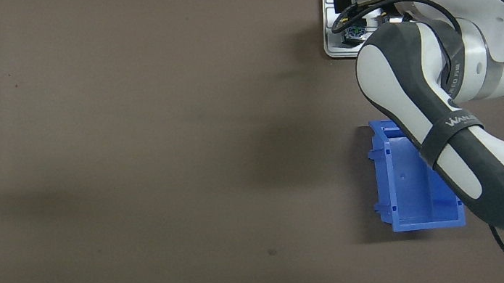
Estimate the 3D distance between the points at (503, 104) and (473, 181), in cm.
51.6
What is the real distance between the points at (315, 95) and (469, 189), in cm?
43.1
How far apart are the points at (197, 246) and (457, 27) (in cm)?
50.7
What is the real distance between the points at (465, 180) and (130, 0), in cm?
61.9
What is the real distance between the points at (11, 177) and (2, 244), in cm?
11.4
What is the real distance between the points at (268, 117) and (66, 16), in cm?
39.7
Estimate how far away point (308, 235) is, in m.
0.84
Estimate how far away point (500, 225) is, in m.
0.44
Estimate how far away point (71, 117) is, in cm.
85.5
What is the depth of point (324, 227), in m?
0.84
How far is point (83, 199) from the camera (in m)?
0.84
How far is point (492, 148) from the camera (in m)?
0.44
